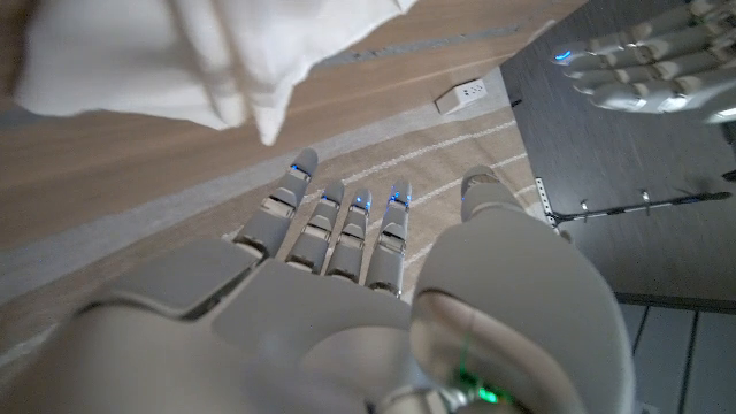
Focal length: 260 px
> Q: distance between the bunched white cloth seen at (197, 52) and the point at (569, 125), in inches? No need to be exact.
My estimate is 79 in.
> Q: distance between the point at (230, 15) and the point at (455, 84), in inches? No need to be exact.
My estimate is 25 in.
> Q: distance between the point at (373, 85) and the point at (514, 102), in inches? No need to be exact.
My estimate is 70 in.
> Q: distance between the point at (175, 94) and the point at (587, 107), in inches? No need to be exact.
My estimate is 79 in.
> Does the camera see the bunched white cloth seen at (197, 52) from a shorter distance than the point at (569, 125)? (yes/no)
yes
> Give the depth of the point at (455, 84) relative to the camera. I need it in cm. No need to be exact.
About 67 cm.
